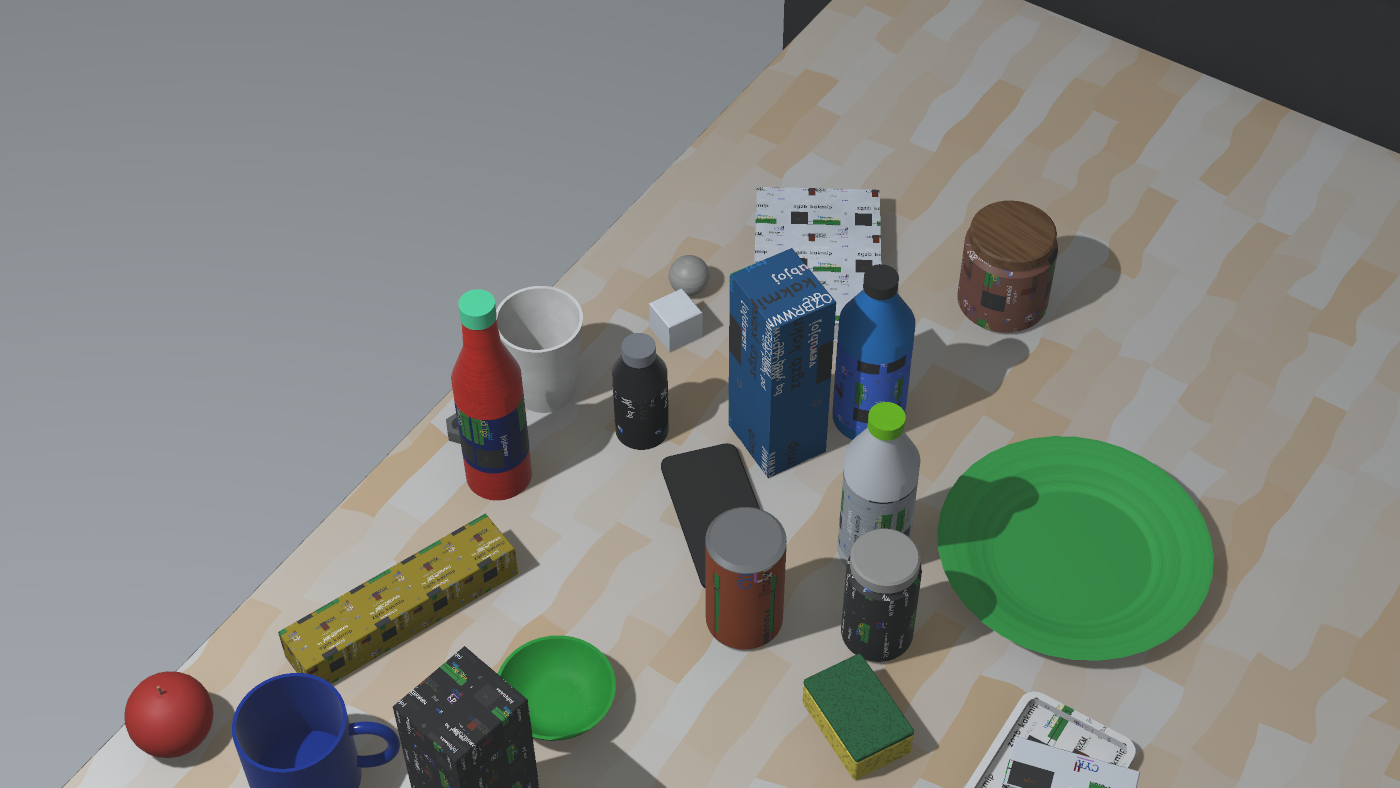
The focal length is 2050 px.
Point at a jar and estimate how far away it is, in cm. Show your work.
Pixel: (881, 595)
Endpoints: (844, 591), (917, 598)
Span in pixels = sqrt((917 - 844)^2 + (598 - 591)^2) = 73 px
Real span ≈ 6.0 cm
Depth = focal length * real span / span in pixels = 2050 * 6.0 / 73 = 168.5 cm
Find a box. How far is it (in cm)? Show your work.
Pixel: (400, 601)
Endpoints: (291, 665), (507, 541)
Span in pixels = sqrt((507 - 291)^2 + (665 - 541)^2) = 249 px
Real span ≈ 20.9 cm
Depth = focal length * real span / span in pixels = 2050 * 20.9 / 249 = 172.1 cm
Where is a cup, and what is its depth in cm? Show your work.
Pixel: (540, 330)
Endpoints: (533, 286), (558, 409)
Span in pixels = sqrt((558 - 533)^2 + (409 - 286)^2) = 126 px
Real span ≈ 11.7 cm
Depth = focal length * real span / span in pixels = 2050 * 11.7 / 126 = 190.4 cm
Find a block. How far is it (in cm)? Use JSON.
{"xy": [675, 320], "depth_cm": 192.9}
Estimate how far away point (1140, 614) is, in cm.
175.1
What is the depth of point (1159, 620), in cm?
174.0
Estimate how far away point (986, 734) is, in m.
1.687
